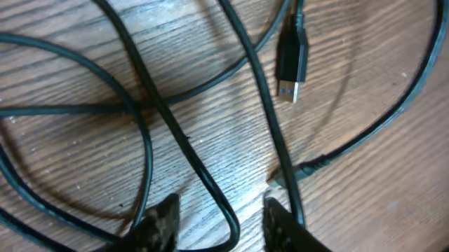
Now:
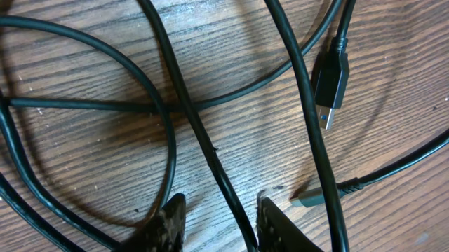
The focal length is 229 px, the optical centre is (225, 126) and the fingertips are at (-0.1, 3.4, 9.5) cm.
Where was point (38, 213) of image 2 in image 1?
[22, 219]
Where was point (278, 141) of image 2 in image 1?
[249, 128]
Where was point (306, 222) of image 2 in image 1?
[285, 200]
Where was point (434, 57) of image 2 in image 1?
[388, 36]
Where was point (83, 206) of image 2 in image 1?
[73, 204]
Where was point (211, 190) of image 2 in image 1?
[191, 179]
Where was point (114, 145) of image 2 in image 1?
[90, 146]
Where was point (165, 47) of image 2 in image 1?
[131, 48]
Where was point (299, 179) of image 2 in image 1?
[273, 161]
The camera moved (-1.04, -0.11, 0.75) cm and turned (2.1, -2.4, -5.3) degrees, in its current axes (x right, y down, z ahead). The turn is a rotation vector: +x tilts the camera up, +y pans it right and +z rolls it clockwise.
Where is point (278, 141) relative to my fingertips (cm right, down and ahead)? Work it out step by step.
Match in image 1: (249, 128)
Lens distortion: small
Corrected for the turn = (249, 128) rotated by (-2.1, 2.4, 5.3) degrees = (258, 139)
Shift in x = 258 - 278 = -20 px
Pixels from centre = 258 - 225 = 33 px
Depth = (focal length * move right - pixels from centre * move ahead) / shift = (229 * (-1.04) - 33 * 0.75) / (-20) = (-238.16 - 24.75) / (-20) = -262.91 / (-20) = 13.1 cm
Right of the camera = (x - centre x) * depth / focal length = (278 - 225) * 13.1 / 229 = 3.0 cm
Down from the camera = (y - centre y) * depth / focal length = (141 - 126) * 13.1 / 229 = 0.9 cm
Offset = (right, down, depth) - fingertips = (3.0, 0.9, 13.1) - (-0.1, 3.4, 9.5) = (3.1, -2.5, 3.6) cm
Between the fingers? no
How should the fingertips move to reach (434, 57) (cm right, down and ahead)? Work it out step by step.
Match in image 1: (388, 36)
Lens distortion: small
Corrected for the turn = (388, 36) rotated by (-2.1, 2.4, 5.3) degrees = (408, 59)
Shift in x = 408 - 434 = -26 px
Pixels from centre = 408 - 225 = 183 px
Depth = (focal length * move right - pixels from centre * move ahead) / shift = (229 * (-1.04) - 183 * 0.75) / (-26) = (-238.16 - 137.25) / (-26) = -375.41 / (-26) = 14.4 cm
Right of the camera: about 13.4 cm
Down from the camera: about -4.4 cm
Offset = (right, down, depth) - fingertips = (13.4, -4.4, 14.4) - (-0.1, 3.4, 9.5) = (13.5, -7.8, 4.9) cm
Between the fingers? no
